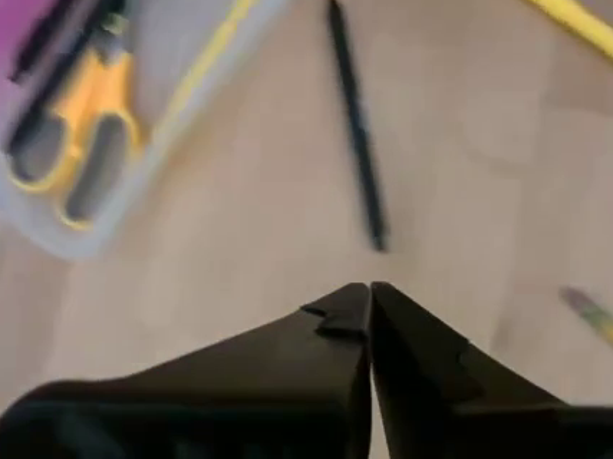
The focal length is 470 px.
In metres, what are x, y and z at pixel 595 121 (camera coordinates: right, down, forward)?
(0.150, -0.056, 0.238)

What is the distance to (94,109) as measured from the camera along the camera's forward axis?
0.838 feet

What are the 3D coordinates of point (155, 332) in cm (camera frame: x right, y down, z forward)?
(-8.3, 5.6, 25.6)

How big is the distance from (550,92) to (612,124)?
0.035 metres

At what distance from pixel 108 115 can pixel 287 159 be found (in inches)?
4.02

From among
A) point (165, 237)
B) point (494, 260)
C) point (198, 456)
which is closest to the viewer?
point (198, 456)

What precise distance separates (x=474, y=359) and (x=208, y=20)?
0.834 feet

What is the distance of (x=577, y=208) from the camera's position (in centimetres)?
23.6

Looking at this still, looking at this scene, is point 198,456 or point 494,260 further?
point 494,260

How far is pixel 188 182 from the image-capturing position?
10.28 inches

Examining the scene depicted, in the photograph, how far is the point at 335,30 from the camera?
0.254m

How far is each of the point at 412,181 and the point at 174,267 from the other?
0.138 metres

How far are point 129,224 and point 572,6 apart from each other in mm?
264

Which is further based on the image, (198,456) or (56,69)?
(56,69)

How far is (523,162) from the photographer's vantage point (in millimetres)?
241

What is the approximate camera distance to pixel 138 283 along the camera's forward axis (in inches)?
10.22

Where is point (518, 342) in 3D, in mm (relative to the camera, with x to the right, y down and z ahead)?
(107, 57, 234)

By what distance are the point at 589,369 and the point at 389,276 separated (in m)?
0.108

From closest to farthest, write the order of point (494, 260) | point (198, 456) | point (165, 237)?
1. point (198, 456)
2. point (494, 260)
3. point (165, 237)

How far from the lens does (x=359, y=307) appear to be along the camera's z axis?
88mm

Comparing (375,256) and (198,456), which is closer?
(198,456)

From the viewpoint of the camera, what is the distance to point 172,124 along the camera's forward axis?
0.850 ft

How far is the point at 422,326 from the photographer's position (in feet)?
0.263
